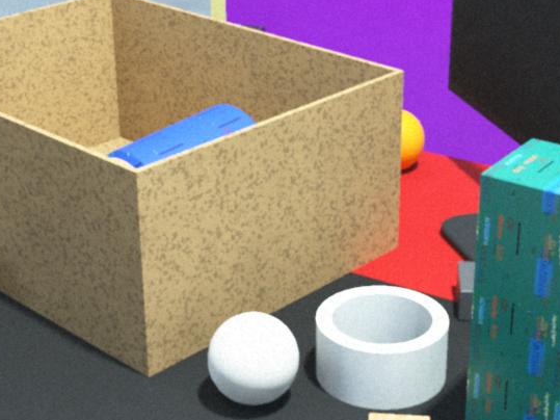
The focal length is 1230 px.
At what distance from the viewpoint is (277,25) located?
5.784 feet

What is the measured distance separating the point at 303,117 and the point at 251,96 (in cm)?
22.7

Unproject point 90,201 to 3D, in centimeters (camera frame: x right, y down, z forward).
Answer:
(-14.2, -0.7, 92.2)

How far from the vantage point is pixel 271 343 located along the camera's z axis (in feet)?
2.87

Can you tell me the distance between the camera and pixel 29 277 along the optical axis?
1023 millimetres

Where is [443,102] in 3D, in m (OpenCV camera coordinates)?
(0.221, -0.145, 1.671)

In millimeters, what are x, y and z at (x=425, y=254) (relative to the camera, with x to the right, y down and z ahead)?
(132, 40, 1123)

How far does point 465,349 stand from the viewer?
3.200ft

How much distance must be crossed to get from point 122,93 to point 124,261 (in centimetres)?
47.1

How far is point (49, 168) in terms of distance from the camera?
94.8cm

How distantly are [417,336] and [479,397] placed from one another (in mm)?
131

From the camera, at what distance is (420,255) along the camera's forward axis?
1121 millimetres

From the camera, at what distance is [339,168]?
3.406 ft

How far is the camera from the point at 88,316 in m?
0.98

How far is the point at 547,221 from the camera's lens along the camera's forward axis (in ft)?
2.48
